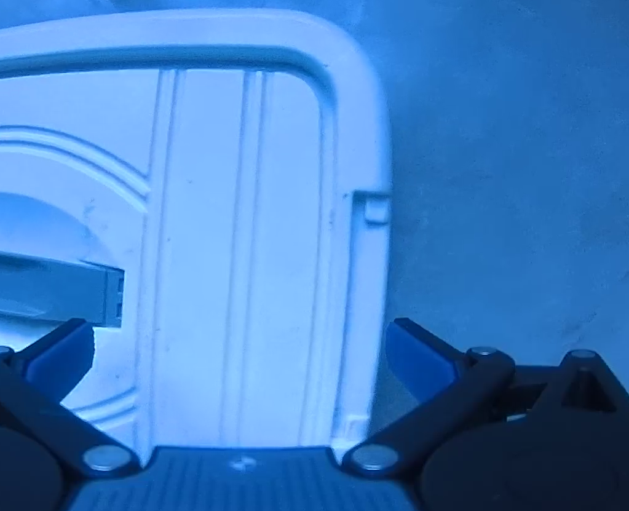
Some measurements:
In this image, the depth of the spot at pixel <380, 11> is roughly 18 cm.
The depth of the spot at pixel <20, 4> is 19 cm.
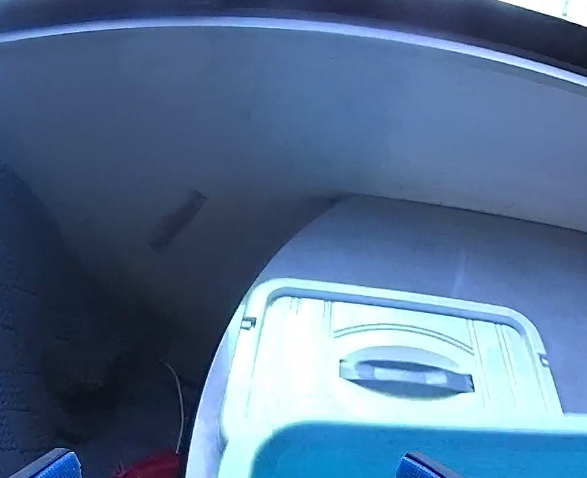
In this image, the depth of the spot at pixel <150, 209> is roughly 83 cm.
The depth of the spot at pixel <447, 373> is 47 cm.
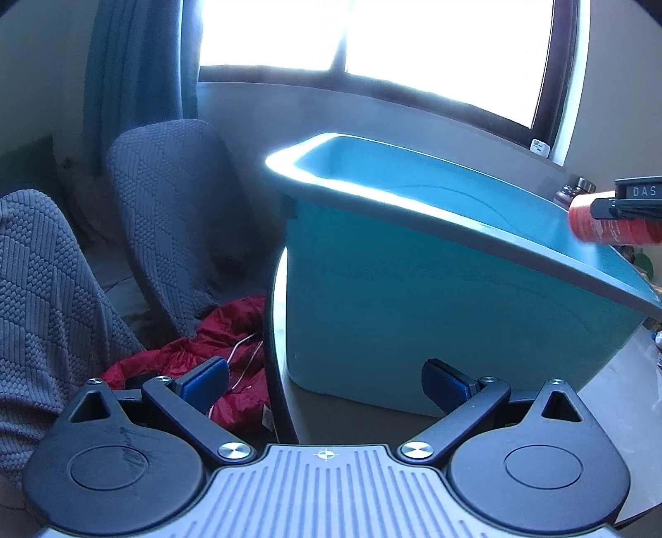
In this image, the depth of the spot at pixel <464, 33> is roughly 73 cm.
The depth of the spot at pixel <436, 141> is 80 cm.
